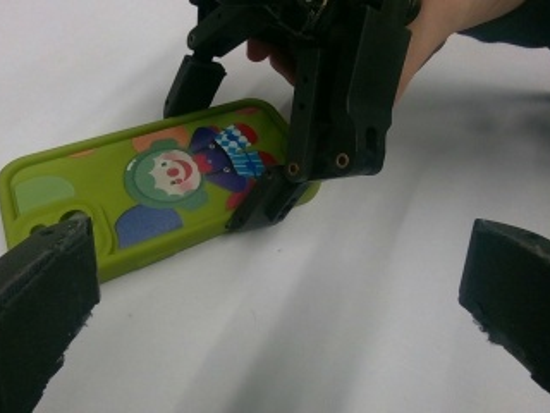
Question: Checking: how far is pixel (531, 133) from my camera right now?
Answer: 26.9 centimeters.

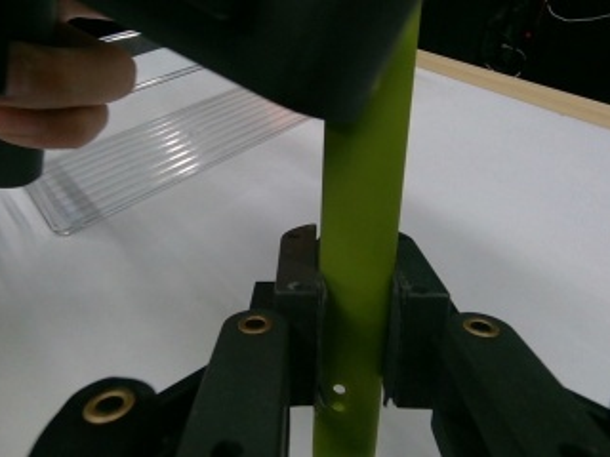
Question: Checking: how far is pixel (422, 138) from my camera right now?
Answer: 32.7 centimeters.

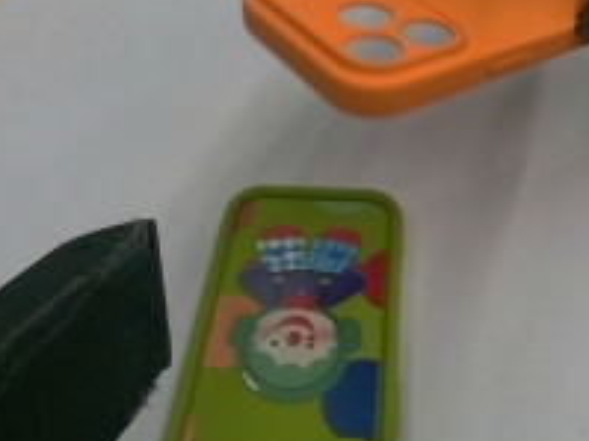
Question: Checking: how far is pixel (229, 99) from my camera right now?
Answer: 34.5 centimeters.

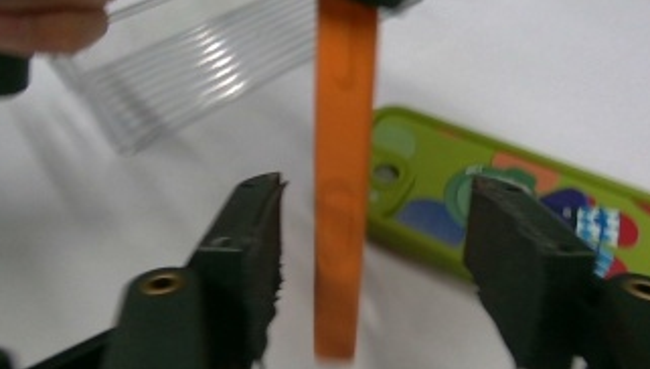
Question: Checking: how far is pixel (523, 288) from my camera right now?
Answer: 7.6 centimeters.

